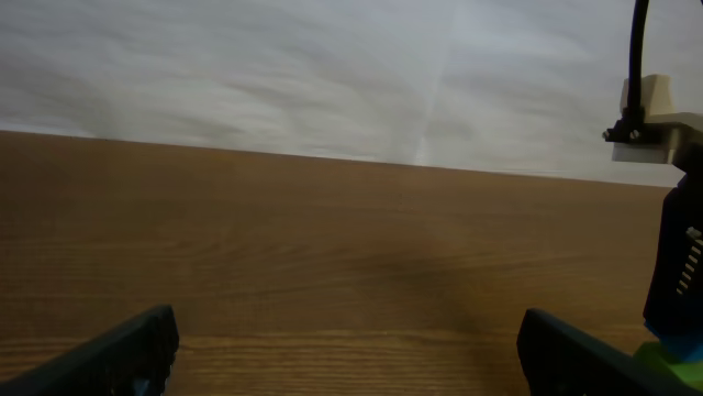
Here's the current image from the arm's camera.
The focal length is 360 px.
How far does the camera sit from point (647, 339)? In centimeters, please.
Estimated at 36.6 centimeters.
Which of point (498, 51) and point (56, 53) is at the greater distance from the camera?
Farther: point (498, 51)
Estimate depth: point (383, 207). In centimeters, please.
Depth: 52.6 centimeters.
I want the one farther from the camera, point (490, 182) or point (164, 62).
Point (490, 182) is farther.
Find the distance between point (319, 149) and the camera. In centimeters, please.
Roughly 64.7 centimeters.
